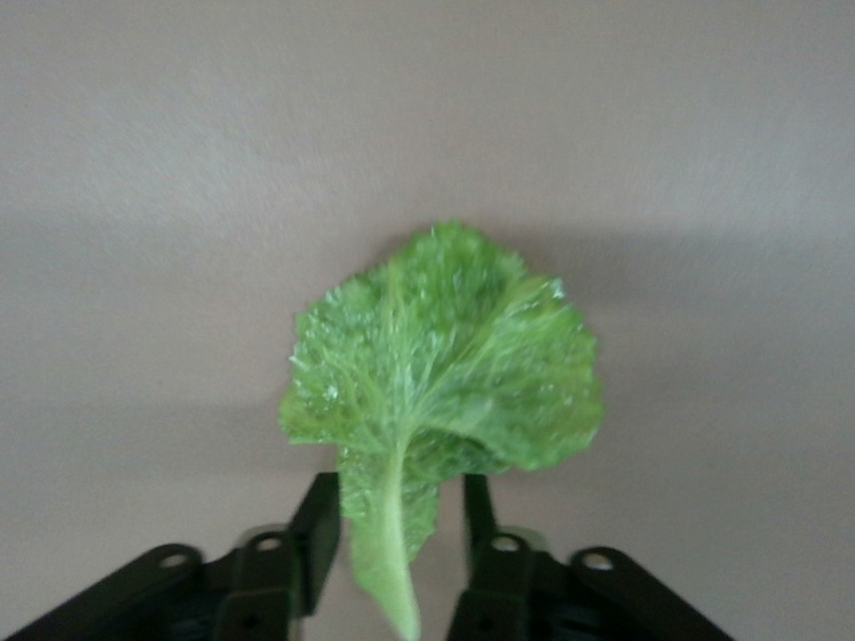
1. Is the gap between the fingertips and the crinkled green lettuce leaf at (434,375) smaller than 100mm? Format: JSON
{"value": true}
